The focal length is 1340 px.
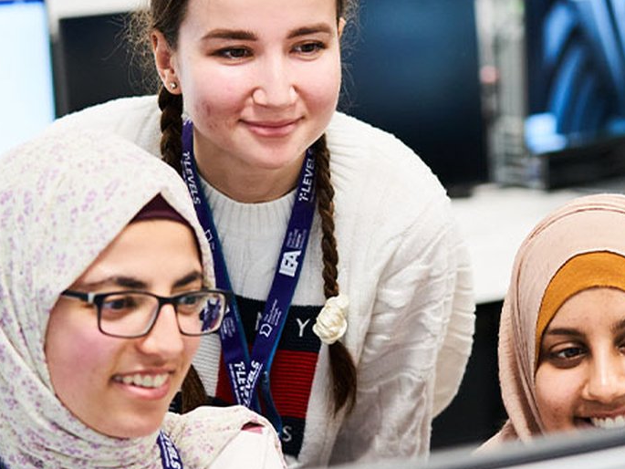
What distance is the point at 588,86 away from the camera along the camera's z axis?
2.69m

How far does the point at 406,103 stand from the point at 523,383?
1.52 m

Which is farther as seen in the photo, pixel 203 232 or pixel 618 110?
pixel 618 110

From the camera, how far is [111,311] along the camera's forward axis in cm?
91

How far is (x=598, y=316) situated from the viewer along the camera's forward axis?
1.07 metres

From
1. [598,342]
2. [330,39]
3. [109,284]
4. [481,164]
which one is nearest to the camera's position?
[109,284]

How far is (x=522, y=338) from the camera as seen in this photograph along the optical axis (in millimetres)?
1114

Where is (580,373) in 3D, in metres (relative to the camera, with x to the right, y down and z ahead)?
(0.21, 0.11, 1.05)

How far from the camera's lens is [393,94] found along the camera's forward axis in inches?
99.9

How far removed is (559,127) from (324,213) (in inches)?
56.8

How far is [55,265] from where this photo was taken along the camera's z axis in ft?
2.98

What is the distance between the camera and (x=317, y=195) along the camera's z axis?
136 centimetres

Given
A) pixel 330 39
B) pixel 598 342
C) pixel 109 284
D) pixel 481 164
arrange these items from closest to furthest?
pixel 109 284 < pixel 598 342 < pixel 330 39 < pixel 481 164

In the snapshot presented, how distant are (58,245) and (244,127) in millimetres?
345

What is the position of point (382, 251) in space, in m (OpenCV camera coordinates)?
(0.07, 0.02, 1.36)

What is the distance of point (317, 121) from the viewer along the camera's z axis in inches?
49.0

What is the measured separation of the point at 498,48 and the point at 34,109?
1045mm

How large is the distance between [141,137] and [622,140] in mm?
1626

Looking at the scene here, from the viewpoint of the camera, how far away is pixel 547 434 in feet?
1.47

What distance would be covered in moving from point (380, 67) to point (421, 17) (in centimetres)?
14

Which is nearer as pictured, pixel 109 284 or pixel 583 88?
pixel 109 284

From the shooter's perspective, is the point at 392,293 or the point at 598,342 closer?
the point at 598,342

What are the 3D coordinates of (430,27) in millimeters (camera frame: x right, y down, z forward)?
(227, -399, 2570)
